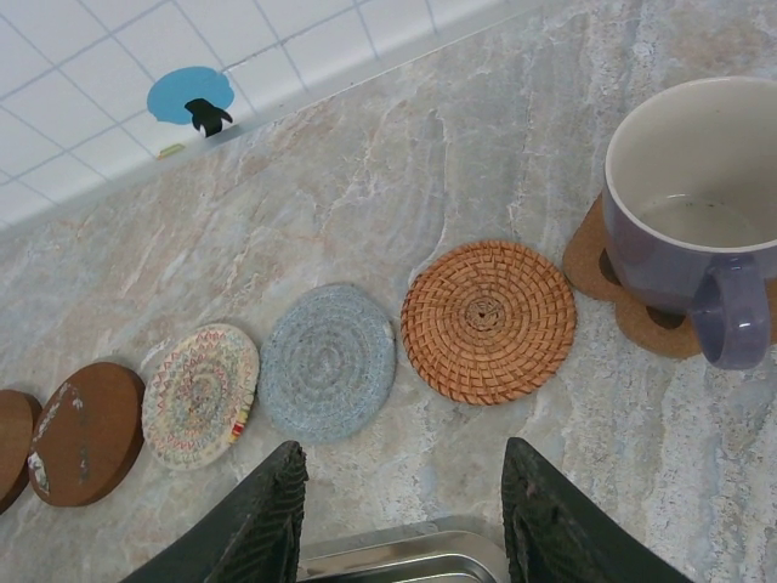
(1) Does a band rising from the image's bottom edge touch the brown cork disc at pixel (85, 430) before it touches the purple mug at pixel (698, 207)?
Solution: yes
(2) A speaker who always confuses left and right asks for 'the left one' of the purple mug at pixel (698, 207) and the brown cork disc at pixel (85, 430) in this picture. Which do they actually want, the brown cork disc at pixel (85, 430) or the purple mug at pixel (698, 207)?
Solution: the purple mug
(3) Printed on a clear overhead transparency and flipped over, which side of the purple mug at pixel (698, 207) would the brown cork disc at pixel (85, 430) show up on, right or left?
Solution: right
